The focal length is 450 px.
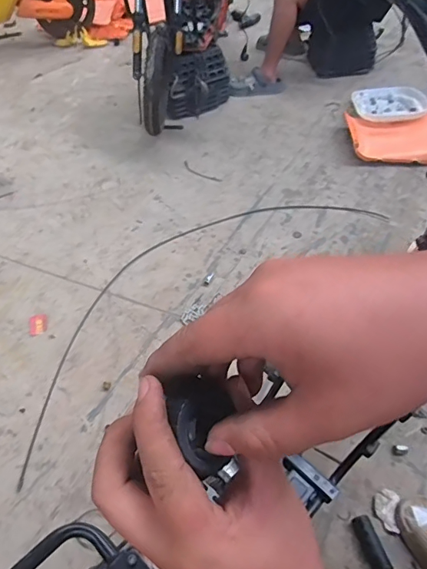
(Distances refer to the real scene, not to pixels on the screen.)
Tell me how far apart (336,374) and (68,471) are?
0.96 m

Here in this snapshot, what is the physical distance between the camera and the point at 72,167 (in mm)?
1784

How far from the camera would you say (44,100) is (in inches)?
83.26

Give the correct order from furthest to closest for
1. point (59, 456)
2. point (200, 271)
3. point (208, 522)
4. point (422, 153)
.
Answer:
point (422, 153)
point (200, 271)
point (59, 456)
point (208, 522)

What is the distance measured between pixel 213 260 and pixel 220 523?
4.047 feet

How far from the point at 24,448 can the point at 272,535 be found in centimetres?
95.6

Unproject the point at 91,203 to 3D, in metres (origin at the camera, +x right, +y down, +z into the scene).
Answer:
(-0.453, -0.295, 1.611)

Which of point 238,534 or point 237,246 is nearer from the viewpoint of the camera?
point 238,534

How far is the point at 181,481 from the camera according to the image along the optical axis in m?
0.20

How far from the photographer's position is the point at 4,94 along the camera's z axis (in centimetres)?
217.6

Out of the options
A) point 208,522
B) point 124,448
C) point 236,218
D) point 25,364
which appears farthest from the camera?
point 236,218

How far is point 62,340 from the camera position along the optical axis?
1220 millimetres

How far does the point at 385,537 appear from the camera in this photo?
905 mm

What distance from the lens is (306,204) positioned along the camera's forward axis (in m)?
1.61

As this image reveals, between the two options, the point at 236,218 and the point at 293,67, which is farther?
the point at 293,67

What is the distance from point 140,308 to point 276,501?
1086mm

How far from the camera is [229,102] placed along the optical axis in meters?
2.07

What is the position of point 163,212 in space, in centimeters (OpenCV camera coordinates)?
(-18.4, -25.6, 159.4)

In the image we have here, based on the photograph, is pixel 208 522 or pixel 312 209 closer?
pixel 208 522

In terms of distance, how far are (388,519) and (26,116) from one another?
208.2 centimetres

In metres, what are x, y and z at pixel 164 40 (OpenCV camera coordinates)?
(-0.181, -0.862, 1.598)

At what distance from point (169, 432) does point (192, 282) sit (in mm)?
1162

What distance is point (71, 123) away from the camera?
200.1cm
